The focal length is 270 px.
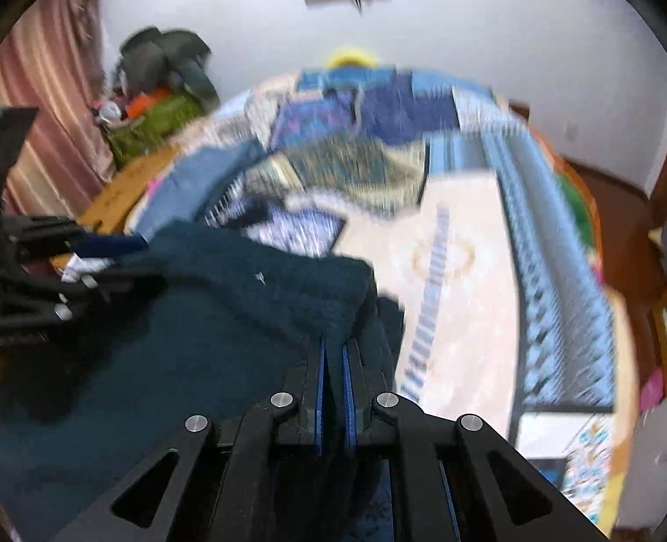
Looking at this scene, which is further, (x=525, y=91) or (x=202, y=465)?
(x=525, y=91)

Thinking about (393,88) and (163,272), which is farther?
(393,88)

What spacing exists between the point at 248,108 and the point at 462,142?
54.3cm

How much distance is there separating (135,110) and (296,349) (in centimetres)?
170.6

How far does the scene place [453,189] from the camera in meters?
0.280

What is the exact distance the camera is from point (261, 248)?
163mm

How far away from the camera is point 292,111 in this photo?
0.561 m

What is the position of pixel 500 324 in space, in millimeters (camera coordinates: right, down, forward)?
(108, 34, 150)

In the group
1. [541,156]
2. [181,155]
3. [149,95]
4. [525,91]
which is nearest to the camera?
[541,156]

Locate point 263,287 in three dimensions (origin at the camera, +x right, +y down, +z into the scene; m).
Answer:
(-0.038, 0.009, 0.145)

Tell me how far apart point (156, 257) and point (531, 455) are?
0.870ft

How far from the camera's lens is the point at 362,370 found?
0.306 feet

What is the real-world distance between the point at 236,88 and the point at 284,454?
1822mm

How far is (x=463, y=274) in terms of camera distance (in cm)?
19.0

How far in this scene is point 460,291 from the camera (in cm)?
18.0

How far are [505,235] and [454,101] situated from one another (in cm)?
35.8

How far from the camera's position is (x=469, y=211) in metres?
0.243

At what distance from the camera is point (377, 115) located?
47.1cm

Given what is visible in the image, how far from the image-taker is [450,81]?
467mm

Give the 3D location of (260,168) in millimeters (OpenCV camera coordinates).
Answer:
(-97, -138, 341)

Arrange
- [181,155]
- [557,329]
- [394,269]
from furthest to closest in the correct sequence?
[181,155] → [394,269] → [557,329]

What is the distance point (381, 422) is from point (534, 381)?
11.7cm
